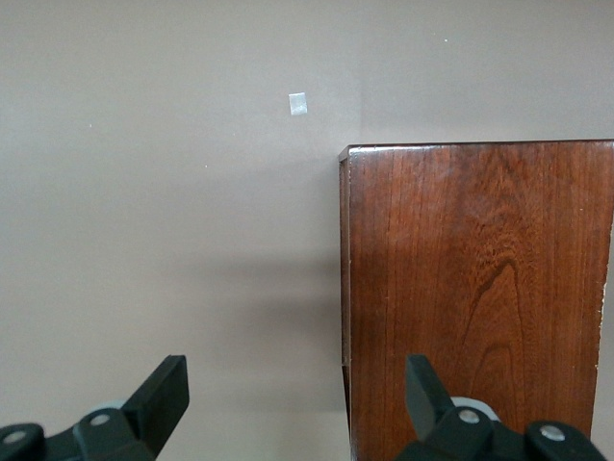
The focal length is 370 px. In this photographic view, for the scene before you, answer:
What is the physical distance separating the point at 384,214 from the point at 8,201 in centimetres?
58.1

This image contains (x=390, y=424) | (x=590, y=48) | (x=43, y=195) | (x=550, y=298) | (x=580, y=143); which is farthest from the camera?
(x=43, y=195)

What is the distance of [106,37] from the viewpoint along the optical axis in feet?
1.75

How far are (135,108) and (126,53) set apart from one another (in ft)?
0.25

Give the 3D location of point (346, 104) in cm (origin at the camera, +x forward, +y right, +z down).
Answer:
(54.0, 5.8, -18.3)

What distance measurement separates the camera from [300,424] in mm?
627

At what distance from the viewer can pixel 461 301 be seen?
0.37 m

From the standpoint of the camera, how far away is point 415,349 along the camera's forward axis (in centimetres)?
38.0

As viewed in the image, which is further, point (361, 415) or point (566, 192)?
point (361, 415)

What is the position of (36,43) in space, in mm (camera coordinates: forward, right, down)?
(538, -389, -268)

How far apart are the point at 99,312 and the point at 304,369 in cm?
34.6

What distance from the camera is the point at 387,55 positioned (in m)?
0.53

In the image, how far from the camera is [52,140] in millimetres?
560

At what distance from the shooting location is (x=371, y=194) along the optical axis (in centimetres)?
35.6

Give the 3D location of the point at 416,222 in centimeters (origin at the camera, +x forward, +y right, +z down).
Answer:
(36.0, 10.5, -0.7)

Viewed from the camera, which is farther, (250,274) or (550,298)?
(250,274)

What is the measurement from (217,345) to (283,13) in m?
0.51

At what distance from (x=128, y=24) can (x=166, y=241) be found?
1.034 ft

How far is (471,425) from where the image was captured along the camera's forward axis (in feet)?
0.34

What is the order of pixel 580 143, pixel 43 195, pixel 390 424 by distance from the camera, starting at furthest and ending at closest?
1. pixel 43 195
2. pixel 390 424
3. pixel 580 143

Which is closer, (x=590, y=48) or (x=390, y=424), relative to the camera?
(x=390, y=424)

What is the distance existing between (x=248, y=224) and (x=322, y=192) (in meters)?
0.12

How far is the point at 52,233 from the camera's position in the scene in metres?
0.58
